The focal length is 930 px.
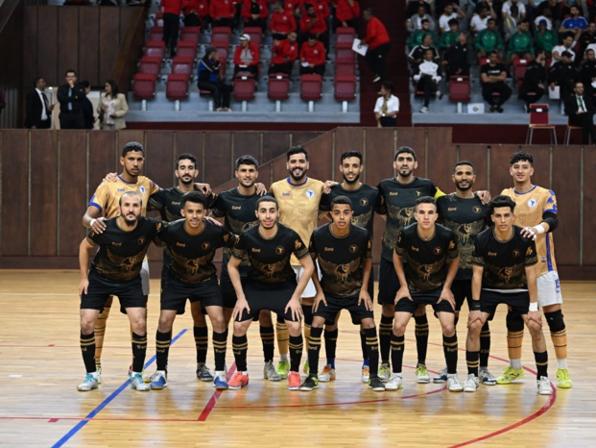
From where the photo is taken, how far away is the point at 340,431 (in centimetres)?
647

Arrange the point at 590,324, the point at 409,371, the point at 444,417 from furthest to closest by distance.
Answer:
the point at 590,324
the point at 409,371
the point at 444,417

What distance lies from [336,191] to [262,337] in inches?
58.1

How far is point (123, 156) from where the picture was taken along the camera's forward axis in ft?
27.3

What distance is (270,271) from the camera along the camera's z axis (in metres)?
7.85

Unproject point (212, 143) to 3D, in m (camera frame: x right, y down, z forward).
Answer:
(-1.63, -1.53, 17.85)

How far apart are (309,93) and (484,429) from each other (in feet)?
46.9

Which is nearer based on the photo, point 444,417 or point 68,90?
point 444,417

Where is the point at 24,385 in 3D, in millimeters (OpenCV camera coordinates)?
(-2297, 1358, 7861)

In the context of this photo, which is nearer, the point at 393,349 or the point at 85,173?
the point at 393,349

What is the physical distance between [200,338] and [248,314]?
76cm

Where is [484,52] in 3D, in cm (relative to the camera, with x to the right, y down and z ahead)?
(414, -381, 2069)

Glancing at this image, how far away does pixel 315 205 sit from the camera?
8.42 meters

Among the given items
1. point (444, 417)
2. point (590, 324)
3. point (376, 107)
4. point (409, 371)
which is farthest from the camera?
point (376, 107)

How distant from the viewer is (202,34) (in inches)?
877

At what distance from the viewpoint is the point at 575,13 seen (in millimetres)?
21149

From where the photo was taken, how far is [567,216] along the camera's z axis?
17.0 meters

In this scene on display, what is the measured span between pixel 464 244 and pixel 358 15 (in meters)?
14.4

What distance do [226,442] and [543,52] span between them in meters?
16.3

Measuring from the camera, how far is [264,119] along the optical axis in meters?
19.8

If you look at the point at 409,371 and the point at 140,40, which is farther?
the point at 140,40

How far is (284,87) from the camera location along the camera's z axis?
20.1 metres

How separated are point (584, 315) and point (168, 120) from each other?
34.2ft
